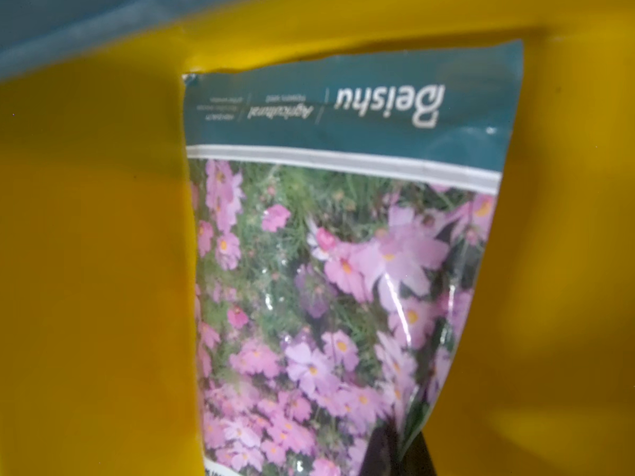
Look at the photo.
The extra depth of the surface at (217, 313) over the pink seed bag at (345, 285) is 2.7 cm.
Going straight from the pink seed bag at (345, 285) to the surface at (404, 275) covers 1.6 cm.
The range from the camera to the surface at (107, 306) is 11.9 cm.
